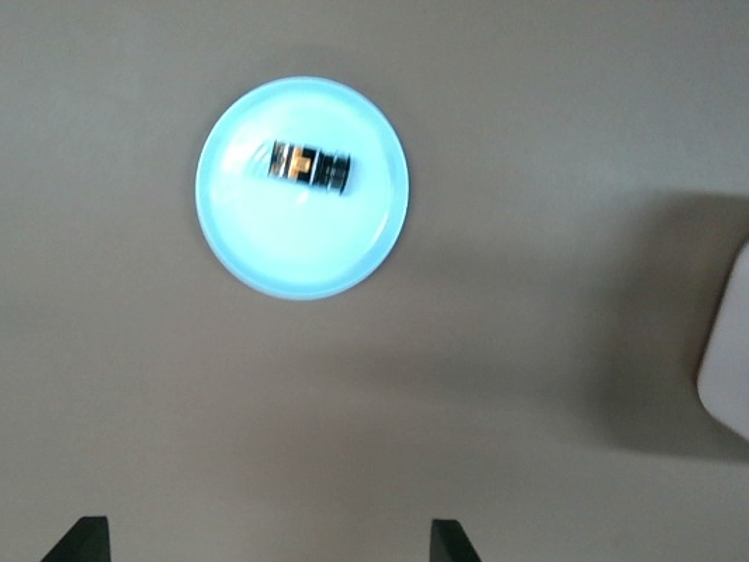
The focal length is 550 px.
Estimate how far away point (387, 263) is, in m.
0.508
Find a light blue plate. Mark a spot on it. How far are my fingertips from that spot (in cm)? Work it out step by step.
Where the fingertips would meet: pixel (269, 549), depth: about 16.4 cm
Light blue plate: pixel (297, 242), depth: about 49.9 cm
Forward = object depth - fingertip depth = 49.9 - 16.4 = 33.5 cm
Right of the fingertips: about 0.4 cm
Down from the fingertips: about -15.5 cm
Total distance = sqrt(forward^2 + right^2 + down^2) = sqrt(33.5^2 + 0.4^2 + (-15.5)^2) = 36.9 cm
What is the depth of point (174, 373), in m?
0.539
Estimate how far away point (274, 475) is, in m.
0.568
